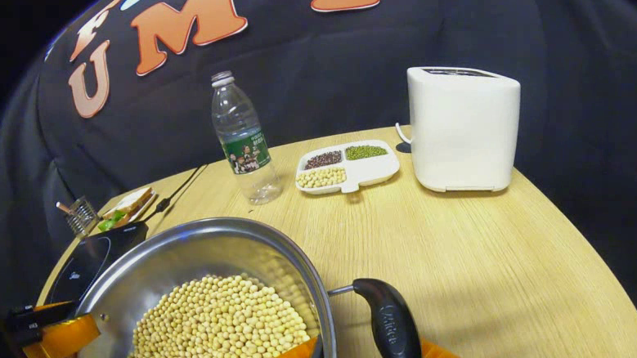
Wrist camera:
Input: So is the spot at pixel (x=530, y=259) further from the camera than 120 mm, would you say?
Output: yes
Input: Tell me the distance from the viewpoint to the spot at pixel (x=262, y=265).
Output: 201 mm
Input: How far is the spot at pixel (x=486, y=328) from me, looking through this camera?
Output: 127 mm
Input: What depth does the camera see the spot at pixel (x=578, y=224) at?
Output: 405 mm
